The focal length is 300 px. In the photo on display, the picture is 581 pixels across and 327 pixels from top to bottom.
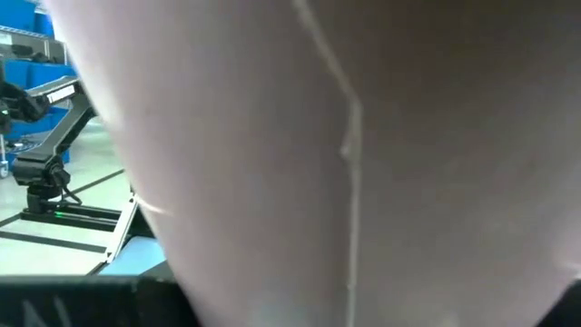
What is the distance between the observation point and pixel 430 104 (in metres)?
0.05

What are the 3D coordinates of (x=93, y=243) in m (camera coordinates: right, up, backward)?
(-0.449, -0.179, -0.659)

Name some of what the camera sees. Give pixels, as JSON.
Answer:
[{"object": "pink carton", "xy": [345, 144]}]

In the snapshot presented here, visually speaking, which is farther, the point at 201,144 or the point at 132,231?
the point at 132,231

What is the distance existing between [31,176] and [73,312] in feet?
2.73

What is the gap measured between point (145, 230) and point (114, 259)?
3.81 inches

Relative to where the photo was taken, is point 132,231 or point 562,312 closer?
point 562,312

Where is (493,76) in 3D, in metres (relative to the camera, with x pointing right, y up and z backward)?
(0.031, 0.014, -0.045)

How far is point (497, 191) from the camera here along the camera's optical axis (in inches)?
1.94

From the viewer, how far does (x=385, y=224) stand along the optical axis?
0.176 feet

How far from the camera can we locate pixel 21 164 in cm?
64.2

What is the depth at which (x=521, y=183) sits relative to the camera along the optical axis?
4.9 cm

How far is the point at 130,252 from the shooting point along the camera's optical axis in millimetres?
627

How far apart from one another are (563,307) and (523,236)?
13 mm

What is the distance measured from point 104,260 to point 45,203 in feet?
0.84

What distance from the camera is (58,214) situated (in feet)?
2.33

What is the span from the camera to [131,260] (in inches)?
23.55
